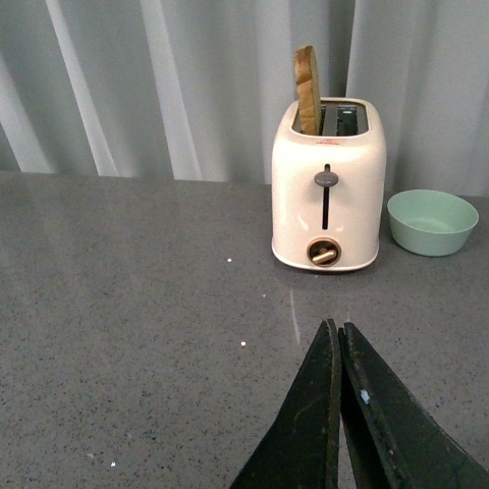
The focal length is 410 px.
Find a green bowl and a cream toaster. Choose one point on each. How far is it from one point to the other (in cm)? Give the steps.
Green bowl: at (431, 220), depth ≈ 60.4 cm
Cream toaster: at (328, 187), depth ≈ 42.0 cm
Gap across the image ≈ 16.8 cm
Depth gap = 60.4 - 42.0 = 18.4 cm
Straight-line distance = √(gap across the image² + depth gap²) = √(16.8² + 18.4²) = 24.9 cm
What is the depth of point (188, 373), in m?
0.38
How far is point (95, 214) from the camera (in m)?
0.65
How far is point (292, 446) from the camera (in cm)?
6.1
